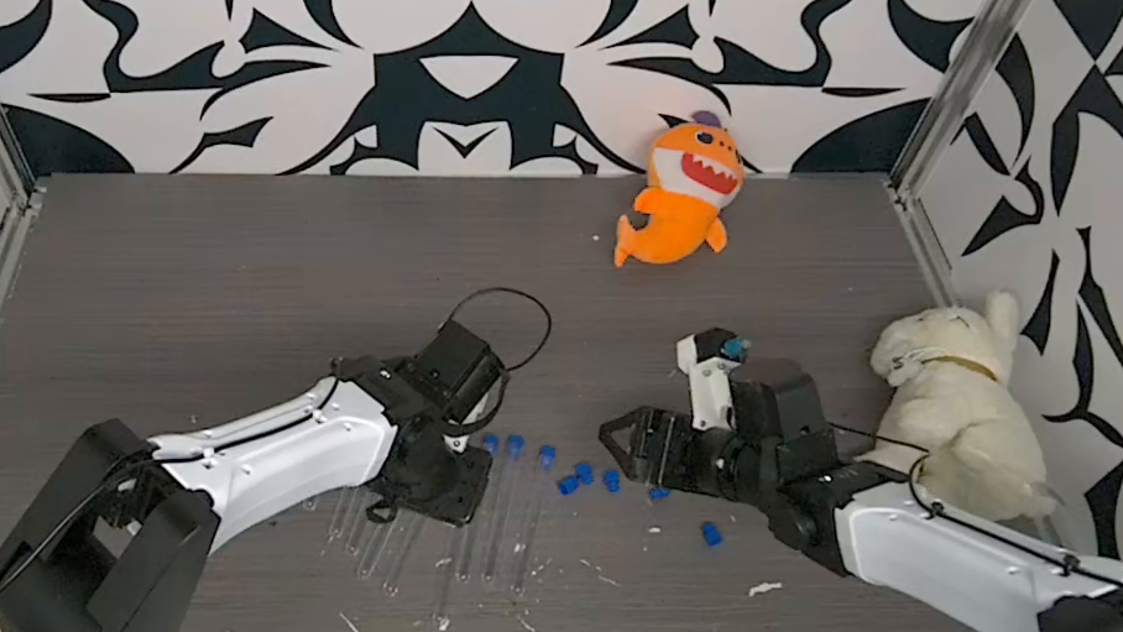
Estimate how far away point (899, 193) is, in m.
1.275
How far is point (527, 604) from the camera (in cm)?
88.2
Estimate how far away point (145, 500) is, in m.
0.518
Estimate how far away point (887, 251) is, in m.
1.205
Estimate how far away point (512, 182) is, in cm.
129.6
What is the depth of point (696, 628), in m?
0.868
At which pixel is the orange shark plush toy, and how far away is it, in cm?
(695, 168), 114.2 cm
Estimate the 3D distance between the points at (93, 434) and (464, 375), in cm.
31.0
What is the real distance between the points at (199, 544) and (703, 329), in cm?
52.6
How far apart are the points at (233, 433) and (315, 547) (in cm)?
40.9
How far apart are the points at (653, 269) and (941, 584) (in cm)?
60.4
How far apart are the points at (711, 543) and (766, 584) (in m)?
0.060
